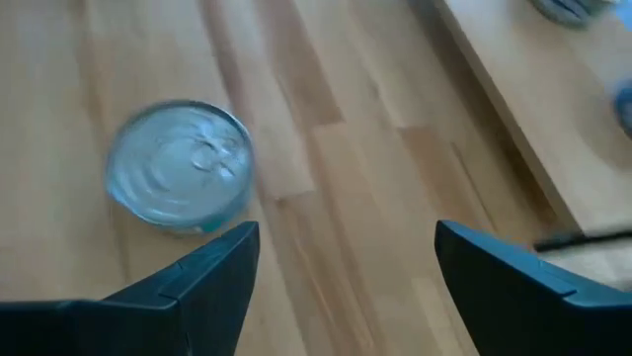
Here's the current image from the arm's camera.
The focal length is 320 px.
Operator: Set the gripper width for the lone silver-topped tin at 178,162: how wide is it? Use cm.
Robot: Approximately 8.7 cm
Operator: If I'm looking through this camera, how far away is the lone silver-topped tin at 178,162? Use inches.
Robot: Approximately 7.9 in
